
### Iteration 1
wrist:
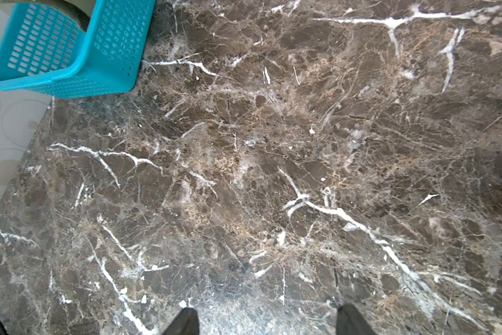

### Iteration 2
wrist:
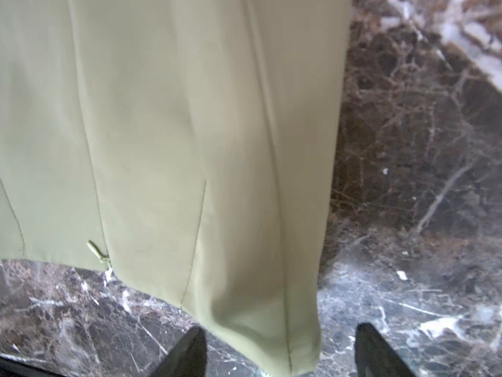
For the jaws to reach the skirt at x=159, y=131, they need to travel 0.06 meters left, 0.06 meters up and 0.06 meters forward.
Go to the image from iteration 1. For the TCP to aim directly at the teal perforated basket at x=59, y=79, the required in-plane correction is 0.28 meters left and 0.04 meters up.
